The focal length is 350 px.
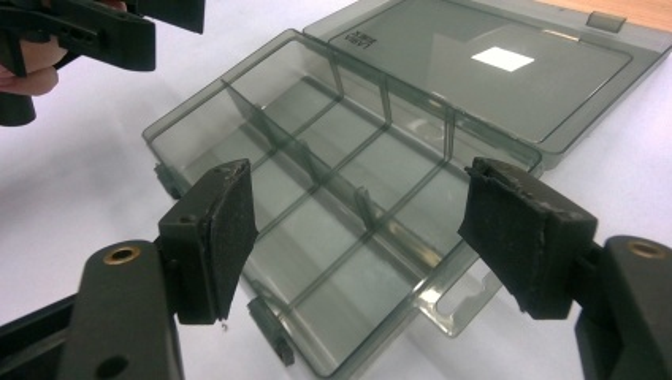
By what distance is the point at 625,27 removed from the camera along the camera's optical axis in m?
0.229

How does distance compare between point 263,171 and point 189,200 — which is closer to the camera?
point 189,200

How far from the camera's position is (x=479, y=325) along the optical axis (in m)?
0.155

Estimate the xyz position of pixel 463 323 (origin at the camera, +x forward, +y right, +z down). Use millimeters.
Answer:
(154, 58, 60)

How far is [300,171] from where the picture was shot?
0.747ft

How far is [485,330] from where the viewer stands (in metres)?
0.153

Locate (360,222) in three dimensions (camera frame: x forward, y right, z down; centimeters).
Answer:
(19.6, 1.4, 1.9)

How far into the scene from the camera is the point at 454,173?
199 millimetres

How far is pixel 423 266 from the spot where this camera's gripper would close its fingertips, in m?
0.076

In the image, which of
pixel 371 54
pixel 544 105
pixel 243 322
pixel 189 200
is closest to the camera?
pixel 189 200

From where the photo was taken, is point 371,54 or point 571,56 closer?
point 571,56

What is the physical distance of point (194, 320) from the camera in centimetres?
7.8

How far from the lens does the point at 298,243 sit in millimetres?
199

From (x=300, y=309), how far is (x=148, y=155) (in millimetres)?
192

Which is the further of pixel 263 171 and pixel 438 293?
pixel 263 171

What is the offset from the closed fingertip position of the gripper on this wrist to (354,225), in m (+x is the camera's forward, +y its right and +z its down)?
(0.084, 0.002, 0.014)

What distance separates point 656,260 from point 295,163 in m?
0.190

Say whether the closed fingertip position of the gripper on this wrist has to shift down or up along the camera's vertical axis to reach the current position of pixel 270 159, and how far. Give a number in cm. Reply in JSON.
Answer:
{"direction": "up", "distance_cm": 2.8}

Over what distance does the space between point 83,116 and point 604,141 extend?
429 mm

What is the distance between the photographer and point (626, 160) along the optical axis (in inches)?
7.06

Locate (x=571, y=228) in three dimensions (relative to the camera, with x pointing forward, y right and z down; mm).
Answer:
(67, 46, 8)

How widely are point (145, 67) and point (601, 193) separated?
23.2 centimetres

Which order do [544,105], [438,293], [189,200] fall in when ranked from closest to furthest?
[189,200]
[438,293]
[544,105]

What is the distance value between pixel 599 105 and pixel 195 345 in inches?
10.46

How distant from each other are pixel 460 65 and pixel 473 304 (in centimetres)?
17.1

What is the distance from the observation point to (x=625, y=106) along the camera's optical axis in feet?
0.646

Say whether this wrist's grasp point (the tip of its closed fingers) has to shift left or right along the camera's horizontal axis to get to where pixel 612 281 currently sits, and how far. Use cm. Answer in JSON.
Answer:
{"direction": "right", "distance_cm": 3.9}
